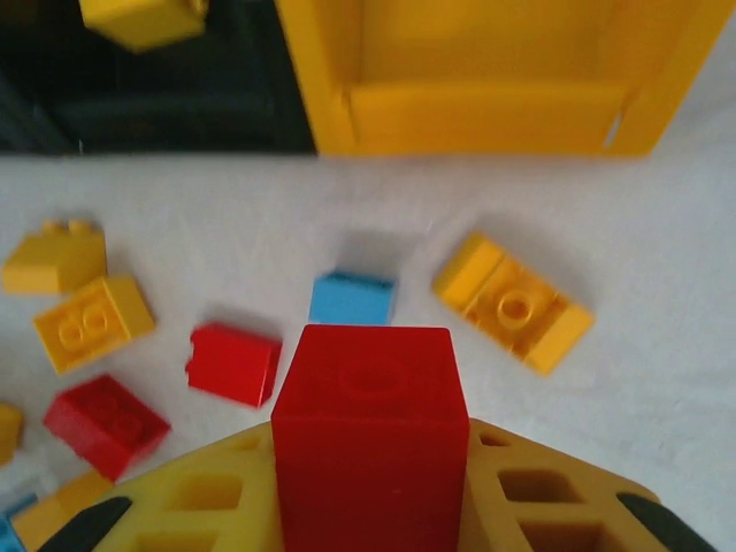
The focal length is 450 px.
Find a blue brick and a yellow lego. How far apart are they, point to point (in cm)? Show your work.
Blue brick: pixel (349, 299), depth ≈ 18.1 cm
Yellow lego: pixel (501, 298), depth ≈ 18.0 cm
Gap across the image ≈ 6.1 cm
Depth gap = 18.1 - 18.0 = 0.1 cm
Total distance = √(gap across the image² + depth gap²) = √(6.1² + 0.1²) = 6.1 cm
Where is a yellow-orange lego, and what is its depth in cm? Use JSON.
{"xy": [62, 258], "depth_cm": 20.9}
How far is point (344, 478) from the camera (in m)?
0.069
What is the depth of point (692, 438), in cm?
19.2
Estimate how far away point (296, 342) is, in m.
0.220
